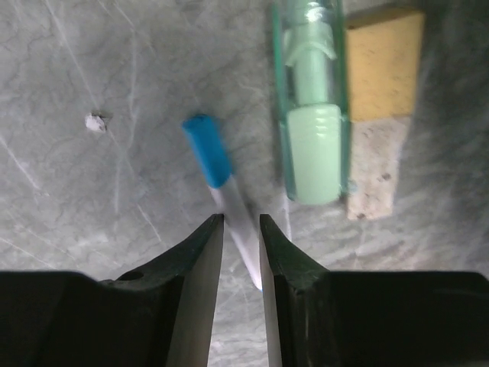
Input: Suppose the image were accidentally flipped top-to-bottom. On which side of centre would the beige eraser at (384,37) then be, left or right?
Output: right
Input: Does hugging the right side of the frame give less or more clearance from the beige eraser than hugging the left side?
Output: less
